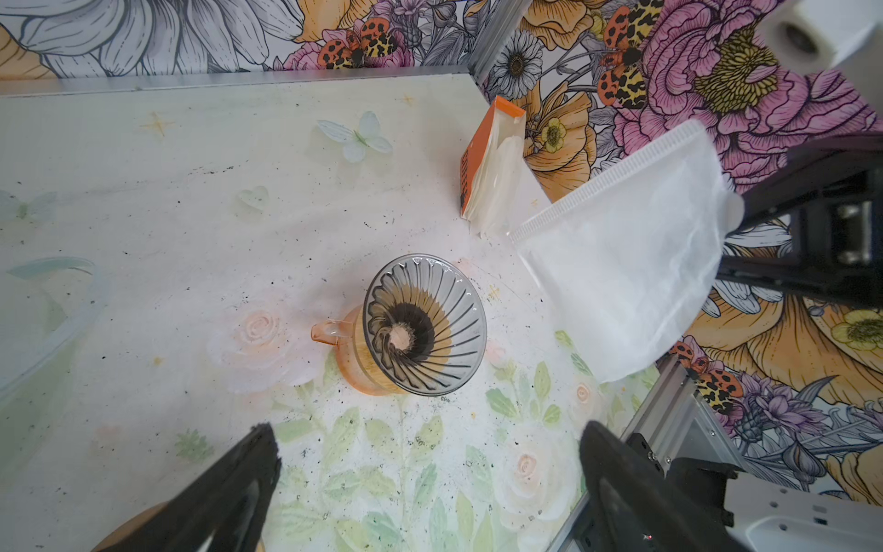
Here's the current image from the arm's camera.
If the two objects were slid sideways until they lined up along the camera's line of sight, which would block the other from view, the coffee filter or the filter pack? -> the coffee filter
If someone said the ribbed grey dripper is to the right of the coffee filter in this photo, would they be right? -> no
If a divider is placed between the coffee filter and the filter pack, on which side of it in the image does the filter pack end up, left or right? -> left
If the filter pack and the coffee filter swapped places, would the filter pack look smaller to the camera afterward? -> no
